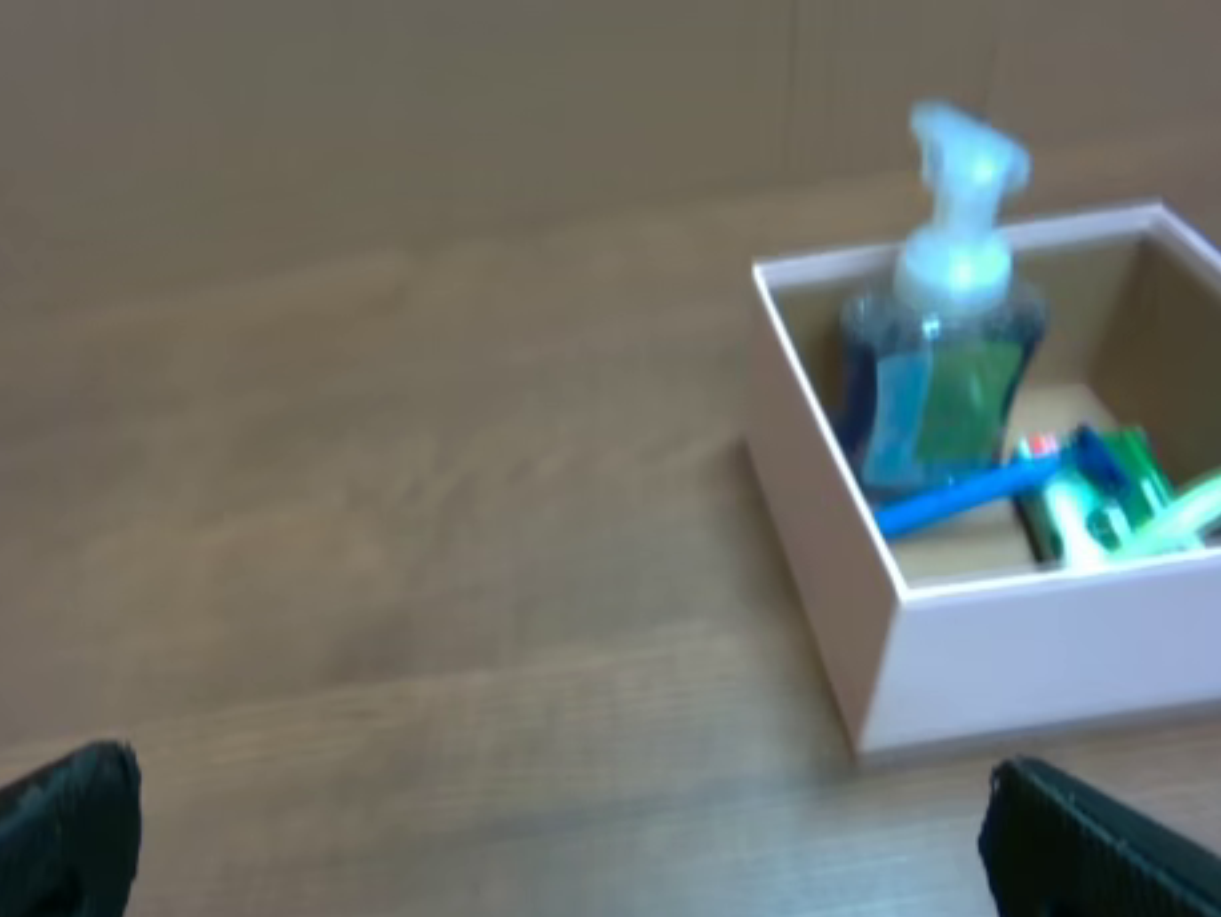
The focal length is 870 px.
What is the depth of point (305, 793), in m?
0.347
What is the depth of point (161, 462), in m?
0.502
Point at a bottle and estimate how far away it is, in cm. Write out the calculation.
Position in the image: (942, 329)
Edge pixels: (883, 499), (1004, 137)
Size in pixels = √((1004 - 883)² + (499 - 137)²) = 382 px
Real size ≈ 16.3 cm
Depth = focal length · real size / size in pixels = 870 · 16.3 / 382 = 37.1 cm
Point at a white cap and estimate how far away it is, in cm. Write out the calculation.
Position in the image: (953, 267)
Edge pixels: (953, 311), (972, 120)
Size in pixels = √((972 - 953)² + (311 - 120)²) = 192 px
Real size ≈ 6.9 cm
Depth = focal length · real size / size in pixels = 870 · 6.9 / 192 = 31.3 cm
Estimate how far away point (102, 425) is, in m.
0.533
